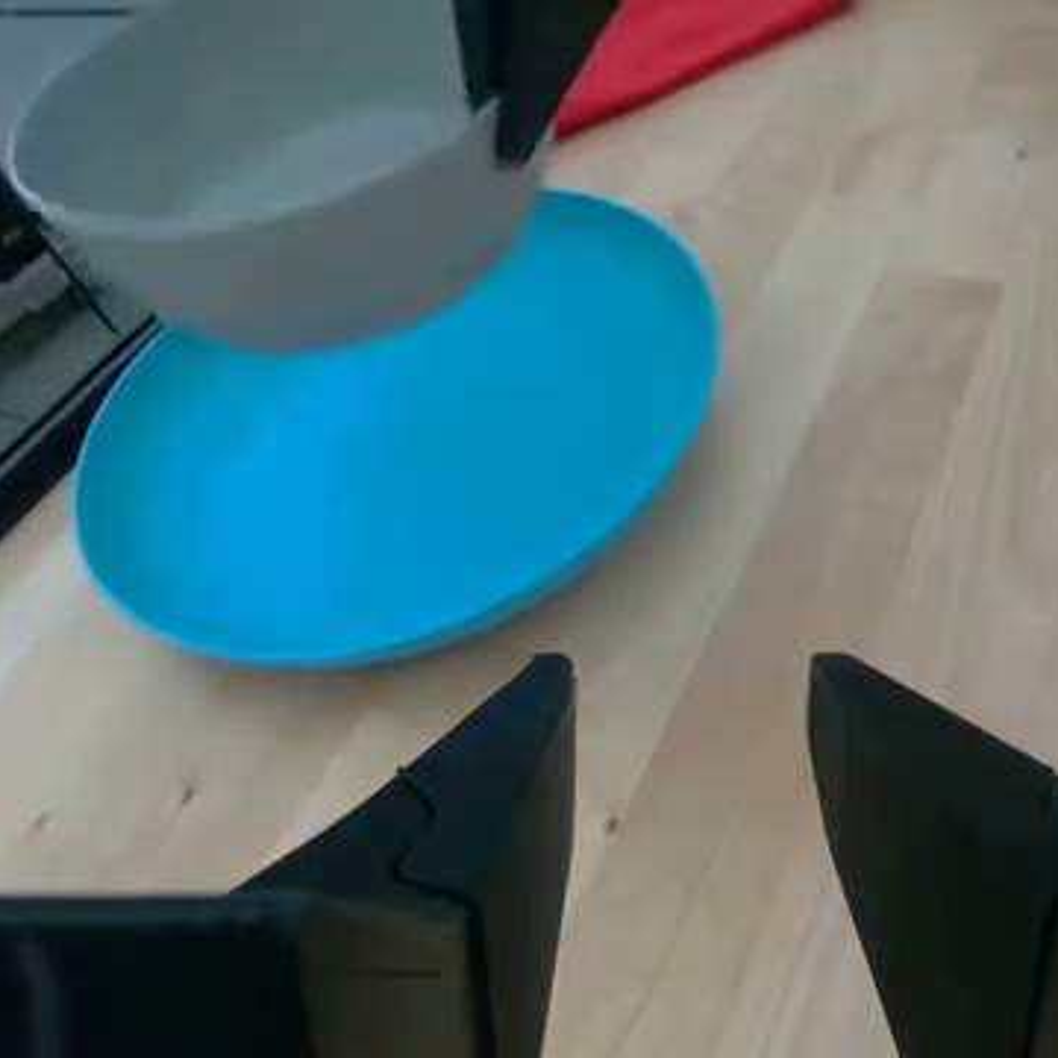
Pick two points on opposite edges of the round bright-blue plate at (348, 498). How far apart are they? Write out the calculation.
True size: about 24.0 cm
Edges: (90, 565), (716, 337)
Size in pixels = sqrt((716 - 90)^2 + (565 - 337)^2) = 666 px
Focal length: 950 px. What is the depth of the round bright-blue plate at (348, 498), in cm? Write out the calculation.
Depth = focal length * true size / size in pixels = 950 * 24.0 / 666 = 34.2 cm
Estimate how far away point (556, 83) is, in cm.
23.6
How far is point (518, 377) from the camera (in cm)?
39.5
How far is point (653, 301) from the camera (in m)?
0.387
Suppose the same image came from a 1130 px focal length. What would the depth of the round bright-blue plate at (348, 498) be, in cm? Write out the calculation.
Depth = focal length * true size / size in pixels = 1130 * 24.0 / 666 = 40.7 cm
